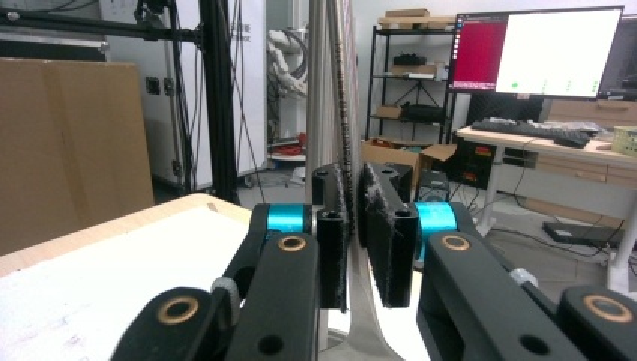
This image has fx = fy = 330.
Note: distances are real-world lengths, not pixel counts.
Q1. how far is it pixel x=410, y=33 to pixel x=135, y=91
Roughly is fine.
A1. approx. 2.1 m

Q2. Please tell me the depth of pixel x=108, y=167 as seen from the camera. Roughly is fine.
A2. approx. 1.6 m

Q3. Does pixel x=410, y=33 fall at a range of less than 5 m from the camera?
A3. yes

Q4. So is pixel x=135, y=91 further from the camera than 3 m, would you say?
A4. no

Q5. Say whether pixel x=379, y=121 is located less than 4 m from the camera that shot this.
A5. yes

